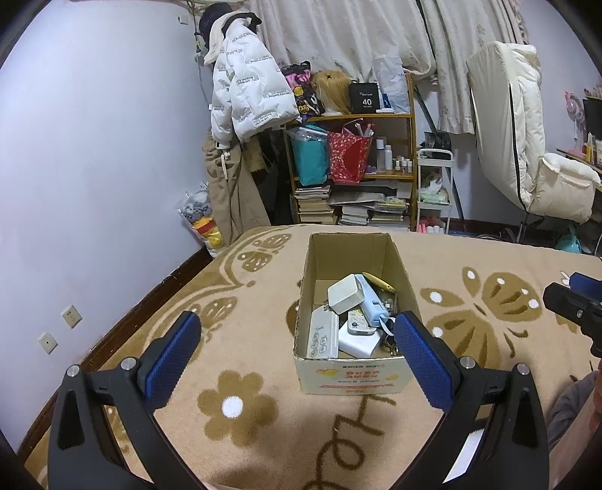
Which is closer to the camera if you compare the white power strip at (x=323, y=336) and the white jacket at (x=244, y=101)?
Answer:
The white power strip.
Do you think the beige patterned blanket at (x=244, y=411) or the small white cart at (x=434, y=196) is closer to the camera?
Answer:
The beige patterned blanket.
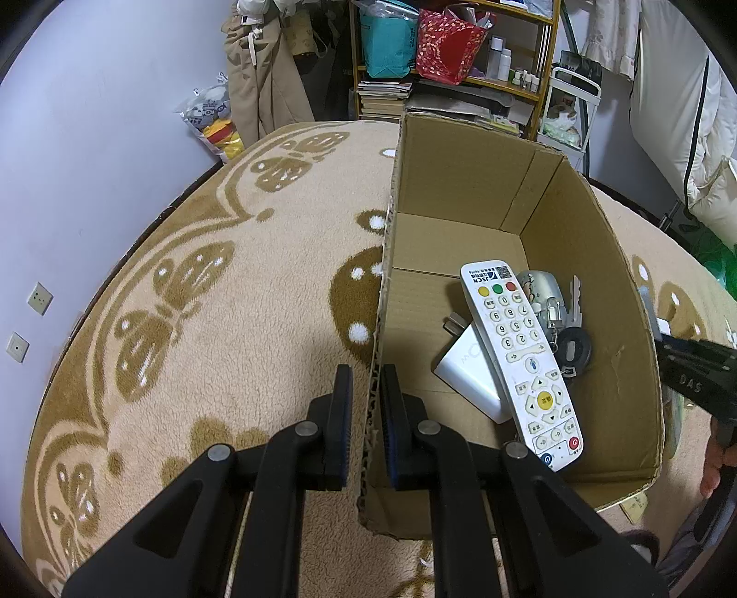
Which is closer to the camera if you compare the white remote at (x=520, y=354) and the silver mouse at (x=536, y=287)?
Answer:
The white remote.
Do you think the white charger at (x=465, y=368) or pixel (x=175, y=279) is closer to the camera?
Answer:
The white charger at (x=465, y=368).
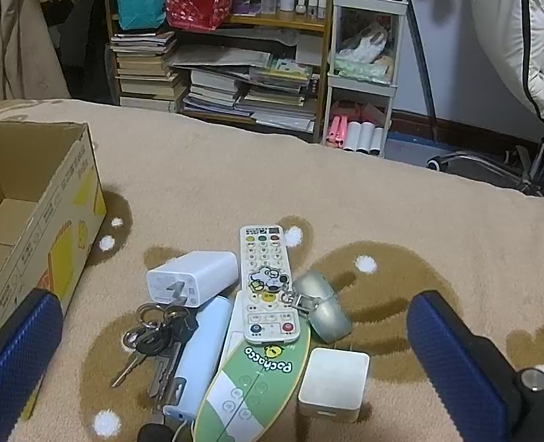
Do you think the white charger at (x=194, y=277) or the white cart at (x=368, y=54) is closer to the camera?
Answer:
The white charger.
